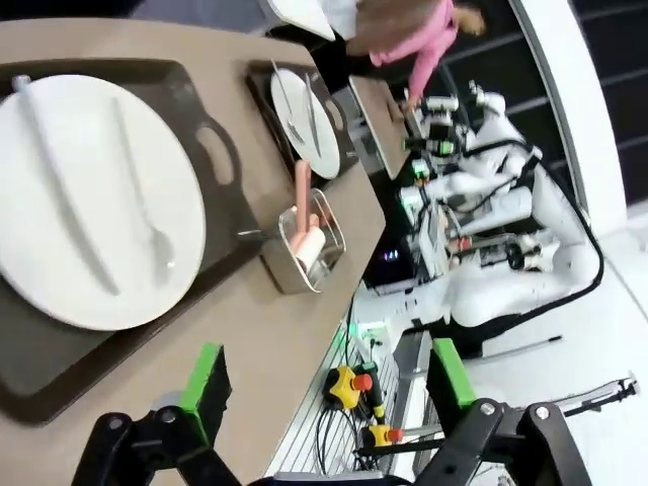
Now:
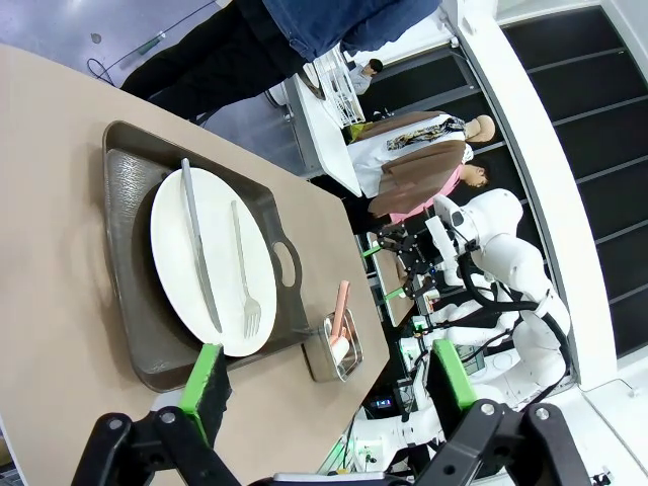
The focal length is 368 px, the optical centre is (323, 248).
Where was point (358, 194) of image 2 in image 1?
[331, 38]
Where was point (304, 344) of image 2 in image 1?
[262, 254]
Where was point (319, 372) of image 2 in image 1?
[286, 283]
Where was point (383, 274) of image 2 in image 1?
[372, 120]
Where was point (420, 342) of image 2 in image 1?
[422, 192]
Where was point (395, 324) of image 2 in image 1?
[392, 176]
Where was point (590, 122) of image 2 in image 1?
out of view
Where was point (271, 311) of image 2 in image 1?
[193, 235]
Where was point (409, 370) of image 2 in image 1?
[413, 223]
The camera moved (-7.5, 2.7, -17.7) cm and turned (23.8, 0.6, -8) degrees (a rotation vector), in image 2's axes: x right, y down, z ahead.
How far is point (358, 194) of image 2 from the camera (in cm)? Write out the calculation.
Match in image 1: (331, 38)
Lens distortion: too large to triangulate
Estimated depth: about 176.8 cm
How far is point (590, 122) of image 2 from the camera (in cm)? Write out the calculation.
Match in image 1: out of view, so can't triangulate
Estimated depth: about 363.3 cm
